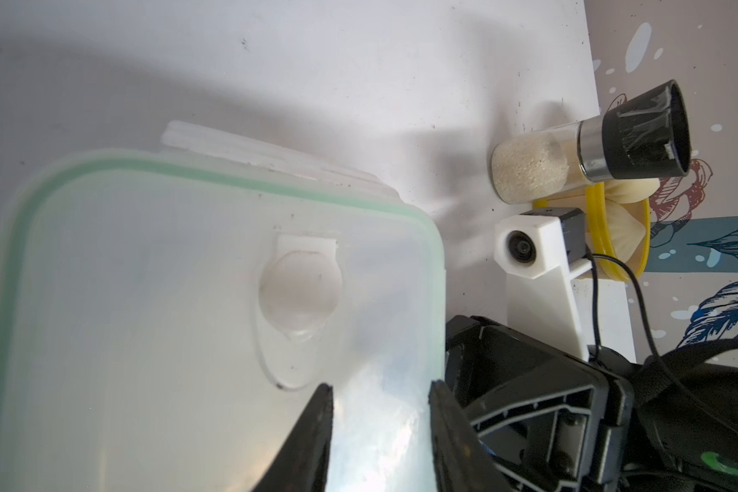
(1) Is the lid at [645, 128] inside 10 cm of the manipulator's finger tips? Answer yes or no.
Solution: no
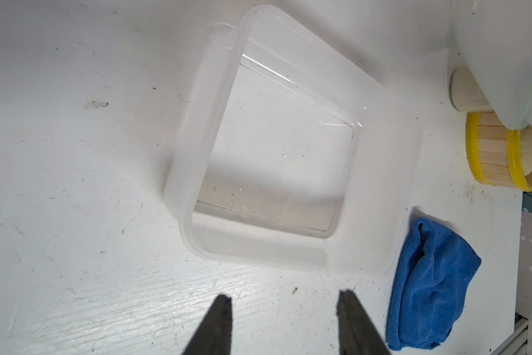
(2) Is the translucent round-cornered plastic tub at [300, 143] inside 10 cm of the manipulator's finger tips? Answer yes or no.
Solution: no
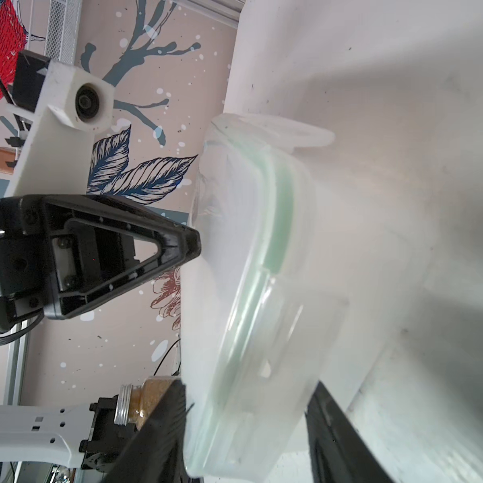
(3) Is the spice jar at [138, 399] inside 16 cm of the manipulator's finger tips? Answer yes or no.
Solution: no
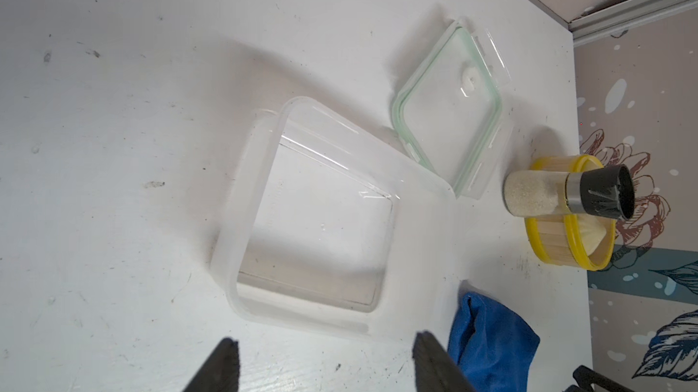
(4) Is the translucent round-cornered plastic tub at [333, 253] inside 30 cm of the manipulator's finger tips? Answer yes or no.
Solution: yes
